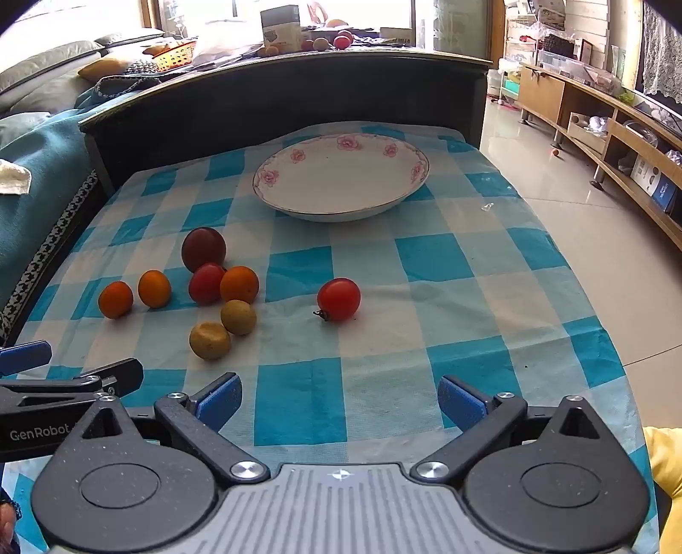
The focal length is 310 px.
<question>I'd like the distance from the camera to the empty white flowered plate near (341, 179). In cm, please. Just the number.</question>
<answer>34.1</answer>
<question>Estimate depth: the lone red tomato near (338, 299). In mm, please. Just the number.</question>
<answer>213</answer>
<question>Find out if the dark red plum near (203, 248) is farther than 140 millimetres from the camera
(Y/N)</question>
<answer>Y</answer>
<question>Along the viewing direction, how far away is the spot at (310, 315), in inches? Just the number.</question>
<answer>9.1</answer>
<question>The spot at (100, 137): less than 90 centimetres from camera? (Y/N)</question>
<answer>Y</answer>
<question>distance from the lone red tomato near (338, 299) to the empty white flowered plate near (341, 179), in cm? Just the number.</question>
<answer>18.8</answer>
